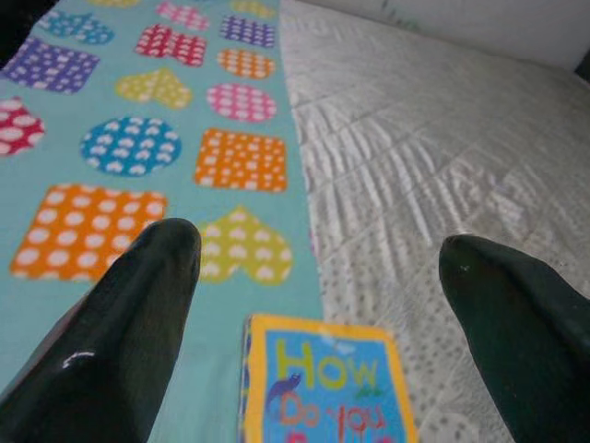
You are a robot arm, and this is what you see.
[request] Does the surface at (498, 96) sit beyond the 80 centimetres mark from the camera?
[reply] yes
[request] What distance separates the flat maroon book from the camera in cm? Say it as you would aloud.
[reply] no flat maroon book in view
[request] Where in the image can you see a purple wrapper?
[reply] not in frame
